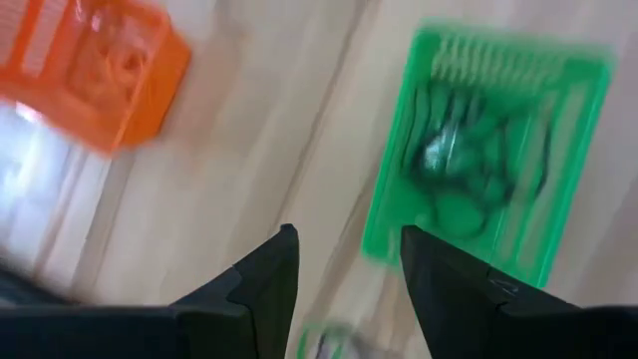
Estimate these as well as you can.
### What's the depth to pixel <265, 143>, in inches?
10.8 in from the camera.

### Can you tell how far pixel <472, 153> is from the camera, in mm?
About 247 mm.

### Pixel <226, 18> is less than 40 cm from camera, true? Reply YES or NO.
YES

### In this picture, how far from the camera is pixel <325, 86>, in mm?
264 mm or so.

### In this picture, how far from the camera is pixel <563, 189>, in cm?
Pixel <563, 189> sits about 19.1 cm away.

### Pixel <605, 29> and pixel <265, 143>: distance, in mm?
It comes to 268 mm.

